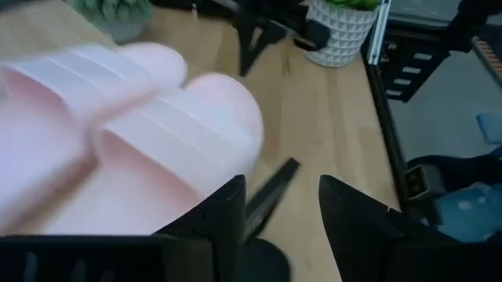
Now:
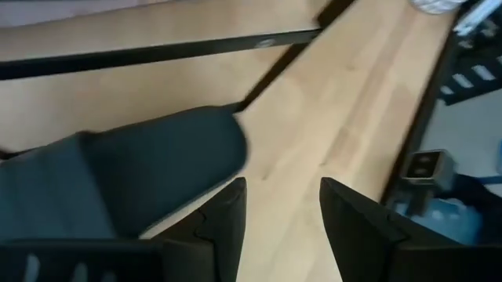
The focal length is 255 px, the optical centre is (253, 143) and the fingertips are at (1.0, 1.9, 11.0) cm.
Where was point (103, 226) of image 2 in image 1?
out of view
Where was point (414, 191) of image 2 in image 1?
[423, 205]
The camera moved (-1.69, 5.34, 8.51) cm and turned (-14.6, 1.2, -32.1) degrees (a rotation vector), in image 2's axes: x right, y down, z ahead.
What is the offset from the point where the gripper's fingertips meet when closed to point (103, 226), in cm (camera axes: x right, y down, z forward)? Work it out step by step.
Match in image 1: out of view, so can't triangulate
Depth by eye ≈ 16.1 cm
Right of the camera = (x - centre x) · depth / focal length = (103 - 253) · 16.1 / 255 = -9.5 cm
Down from the camera = (y - centre y) · depth / focal length = (226 - 143) · 16.1 / 255 = 5.2 cm
From the fingertips = (right, down, depth) - fingertips = (-9.5, 5.2, 16.1) - (1.0, 1.9, 11.0) = (-10.5, 3.3, 5.1) cm
Between the fingers? no
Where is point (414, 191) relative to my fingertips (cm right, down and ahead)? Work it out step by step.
Match in image 1: (423, 205)
Lens distortion: small
Without the rotation = (423, 205) rotated by (14.6, -1.2, 32.1) degrees = (367, 214)
Parallax in x = 367 - 414 = -47 px
Pixels from centre = 367 - 253 = 114 px
Depth = (focal length · move right - pixels from centre · move ahead) / parallax = (255 · (-1.69) - 114 · 8.51) / (-47) = (-430.95 - 970.14) / (-47) = -1401.09 / (-47) = 29.8 cm
Right of the camera ≈ 19.1 cm
Down from the camera ≈ 5.7 cm
From the fingertips = (right, down, depth) - fingertips = (19.1, 5.7, 29.8) - (1.0, 1.9, 11.0) = (18.1, 3.8, 18.8) cm
Between the fingers? no
